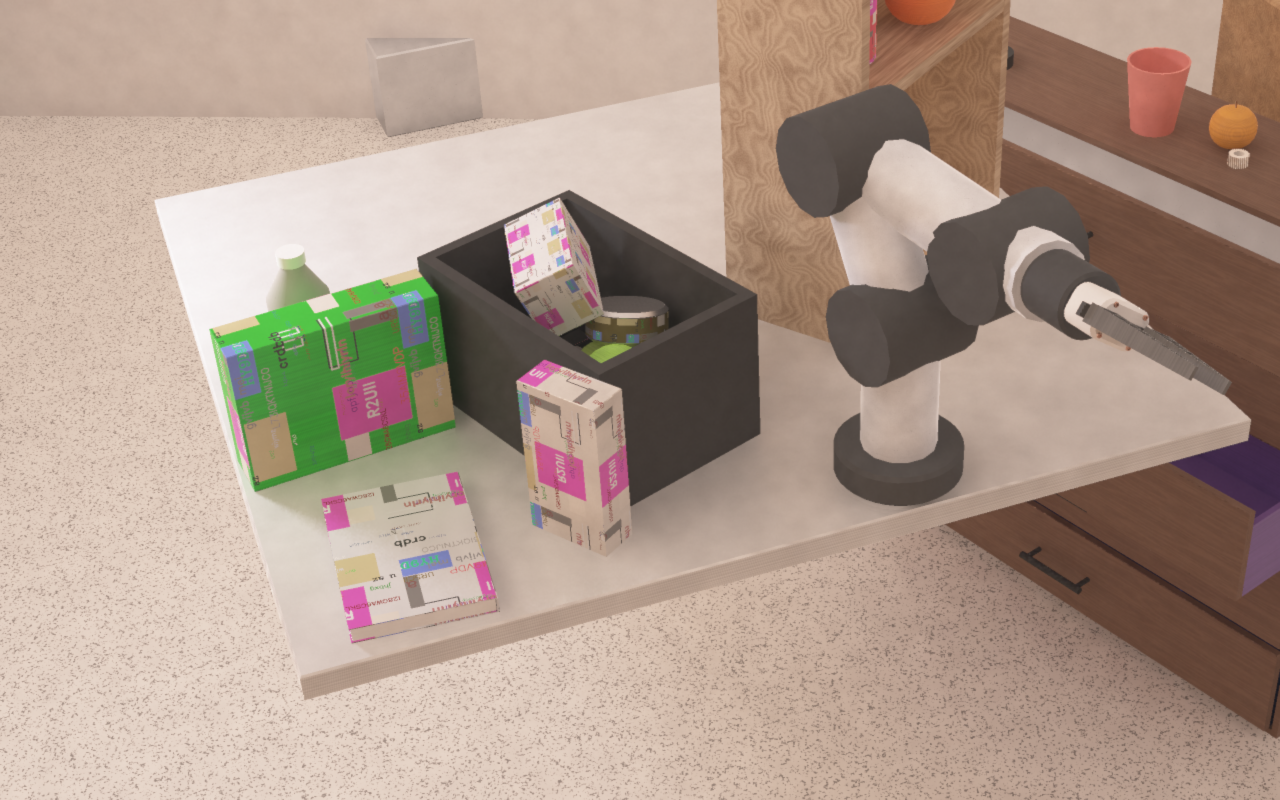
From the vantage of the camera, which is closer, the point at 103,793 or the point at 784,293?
the point at 784,293

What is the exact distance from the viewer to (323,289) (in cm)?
202.7

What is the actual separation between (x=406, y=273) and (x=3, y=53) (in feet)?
9.541

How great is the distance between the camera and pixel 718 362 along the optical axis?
1906 millimetres

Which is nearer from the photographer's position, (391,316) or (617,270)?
(391,316)

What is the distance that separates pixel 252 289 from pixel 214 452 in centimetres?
121.4

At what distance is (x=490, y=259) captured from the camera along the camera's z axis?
2044 mm

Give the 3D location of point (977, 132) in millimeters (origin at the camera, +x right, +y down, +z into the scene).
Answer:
(394, -313, 2261)

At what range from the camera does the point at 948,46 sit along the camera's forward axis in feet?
6.787

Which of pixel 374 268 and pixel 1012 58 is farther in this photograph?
pixel 1012 58

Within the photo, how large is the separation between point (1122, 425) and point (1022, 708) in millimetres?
941

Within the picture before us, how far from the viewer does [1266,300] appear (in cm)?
232.7

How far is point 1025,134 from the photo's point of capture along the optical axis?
2.847 metres

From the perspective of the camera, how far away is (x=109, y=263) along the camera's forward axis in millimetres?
4013

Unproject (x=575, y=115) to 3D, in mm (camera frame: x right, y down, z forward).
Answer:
(-87, -384, 2615)

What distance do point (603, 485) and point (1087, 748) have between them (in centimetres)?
122.4

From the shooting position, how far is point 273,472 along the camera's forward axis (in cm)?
196.1
